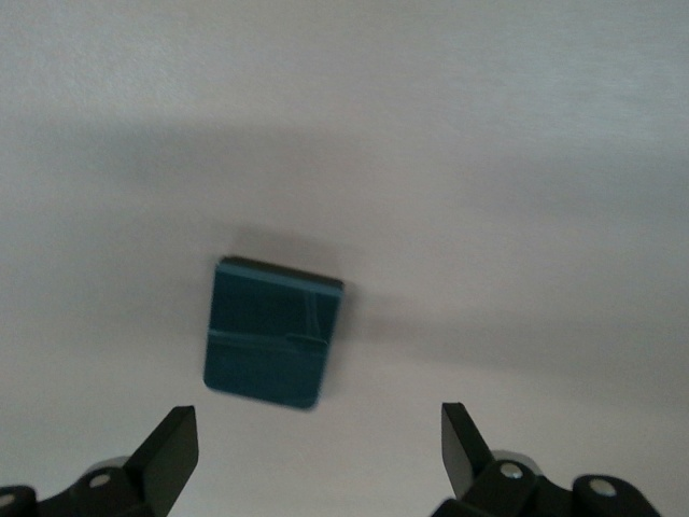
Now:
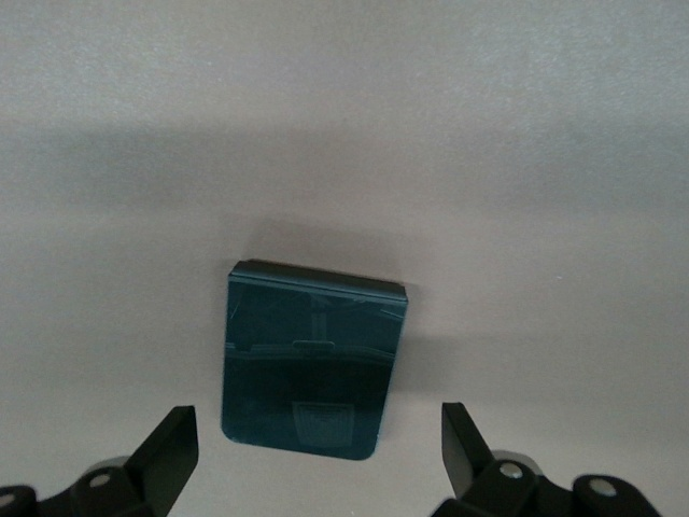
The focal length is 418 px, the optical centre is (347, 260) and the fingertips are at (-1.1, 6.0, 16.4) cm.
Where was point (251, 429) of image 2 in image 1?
[226, 382]
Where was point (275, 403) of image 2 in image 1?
[248, 365]
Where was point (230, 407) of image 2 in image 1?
[212, 367]
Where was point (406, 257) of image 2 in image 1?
[355, 261]
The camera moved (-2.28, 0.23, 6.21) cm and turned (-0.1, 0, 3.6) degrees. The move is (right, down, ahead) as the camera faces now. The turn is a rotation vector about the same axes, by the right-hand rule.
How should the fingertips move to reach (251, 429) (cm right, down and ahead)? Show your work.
In image 1: (226, 382)
Lens distortion: small
Without the rotation = (226, 382) rotated by (0.1, 0, -3.6) degrees = (234, 389)
Disparity in y = 389 - 429 = -40 px
Pixels from centre = 389 - 260 = 129 px
Depth = (focal length × move down - pixels from centre × move ahead) / disparity = (418 × 0.23 - 129 × 6.21) / (-40) = (96.14 - 801.09) / (-40) = -704.95 / (-40) = 17.6 cm
Right of the camera = (x - centre x) × depth / focal length = (251 - 347) × 17.6 / 418 = -4.0 cm
Down from the camera = (y - centre y) × depth / focal length = (429 - 260) × 17.6 / 418 = 7.1 cm
Offset = (right, down, depth) - fingertips = (-4.0, 7.1, 17.6) - (-1.1, 6.0, 16.4) = (-2.9, 1.1, 1.2) cm
Would the fingertips close on that exact spot? maybe
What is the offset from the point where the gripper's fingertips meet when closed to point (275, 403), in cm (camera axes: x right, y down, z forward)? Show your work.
In image 1: (248, 365)
Lens distortion: small
Without the rotation = (248, 365) rotated by (0.1, 0, -3.6) degrees = (255, 370)
Disparity in y = 370 - 403 = -33 px
Pixels from centre = 370 - 260 = 110 px
Depth = (focal length × move down - pixels from centre × move ahead) / disparity = (418 × 0.23 - 110 × 6.21) / (-33) = (96.14 - 683.1) / (-33) = -586.96 / (-33) = 17.8 cm
Right of the camera = (x - centre x) × depth / focal length = (275 - 347) × 17.8 / 418 = -3.1 cm
Down from the camera = (y - centre y) × depth / focal length = (403 - 260) × 17.8 / 418 = 6.1 cm
Offset = (right, down, depth) - fingertips = (-3.1, 6.1, 17.8) - (-1.1, 6.0, 16.4) = (-2.0, 0.1, 1.4) cm
Would the fingertips close on that exact spot? maybe
